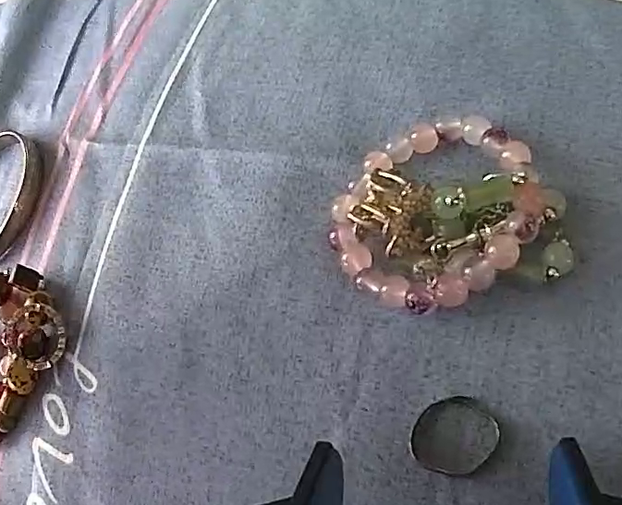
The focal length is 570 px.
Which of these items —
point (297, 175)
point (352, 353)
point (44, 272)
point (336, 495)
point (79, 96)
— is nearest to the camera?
point (336, 495)

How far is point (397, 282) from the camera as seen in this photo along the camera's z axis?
5.59 inches

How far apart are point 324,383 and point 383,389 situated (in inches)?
0.61

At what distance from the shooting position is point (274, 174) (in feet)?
0.563

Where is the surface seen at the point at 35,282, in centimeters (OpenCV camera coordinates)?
(-10.0, 0.8, 18.7)

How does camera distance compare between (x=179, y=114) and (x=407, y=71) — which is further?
(x=179, y=114)

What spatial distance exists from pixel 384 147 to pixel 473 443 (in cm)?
8.6

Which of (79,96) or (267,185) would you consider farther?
(79,96)

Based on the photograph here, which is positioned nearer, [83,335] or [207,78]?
[83,335]

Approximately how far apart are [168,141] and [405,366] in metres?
0.114

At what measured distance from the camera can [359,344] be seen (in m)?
0.144

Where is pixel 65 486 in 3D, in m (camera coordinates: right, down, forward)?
(-0.084, 0.071, 0.162)

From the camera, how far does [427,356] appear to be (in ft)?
0.449

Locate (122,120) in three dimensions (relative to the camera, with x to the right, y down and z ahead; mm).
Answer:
(-74, -51, 207)

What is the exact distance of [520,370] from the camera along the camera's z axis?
12.7cm

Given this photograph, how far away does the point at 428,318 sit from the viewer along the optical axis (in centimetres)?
14.0

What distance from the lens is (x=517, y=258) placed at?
12.7 centimetres

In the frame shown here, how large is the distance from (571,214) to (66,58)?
0.744 ft

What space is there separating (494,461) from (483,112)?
0.097 metres

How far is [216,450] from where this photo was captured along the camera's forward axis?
0.485 feet

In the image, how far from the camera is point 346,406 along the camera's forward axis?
140mm

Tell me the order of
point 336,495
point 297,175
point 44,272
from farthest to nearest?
point 44,272
point 297,175
point 336,495

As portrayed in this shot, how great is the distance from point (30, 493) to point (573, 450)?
171 mm
